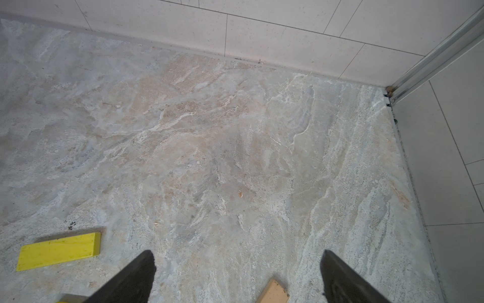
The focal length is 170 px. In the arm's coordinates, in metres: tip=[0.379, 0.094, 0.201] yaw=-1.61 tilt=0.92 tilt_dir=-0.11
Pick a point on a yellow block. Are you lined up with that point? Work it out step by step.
Yellow block: pixel (42, 254)
Where the gripper would land if it went straight down: (223, 251)
Error right in the picture: about -0.247 m
Error up in the picture: about -0.005 m
Picture right, in the arm's axes = (cos(yaw), sin(yaw)) = (cos(-1.61), sin(-1.61)) = (-0.039, -0.999)
Picture up, in the arm's axes = (-sin(yaw), cos(yaw)) = (0.999, -0.039)
Move = error right * picture right + error up * picture up = -0.247 * (-0.039, -0.999) + (-0.005) * (0.999, -0.039) = (0.005, 0.247) m
New position = tip + move = (0.379, 0.094) + (0.005, 0.247) = (0.384, 0.341) m
Distance to move = sqrt(0.005^2 + 0.247^2) = 0.247 m
Lined up (within 0.02 m)? 0.247 >= 0.02, so no
